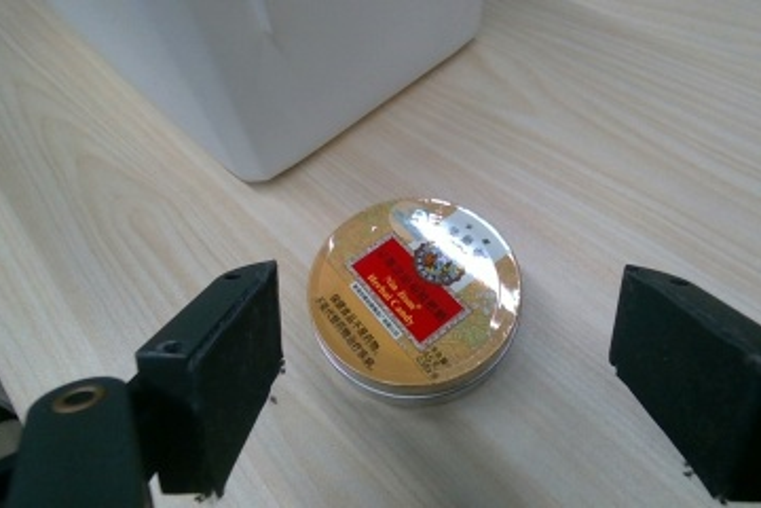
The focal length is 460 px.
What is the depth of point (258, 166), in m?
0.192
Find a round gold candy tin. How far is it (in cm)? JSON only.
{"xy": [415, 271], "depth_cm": 15.5}
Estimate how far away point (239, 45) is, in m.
0.151
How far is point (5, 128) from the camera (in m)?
0.240
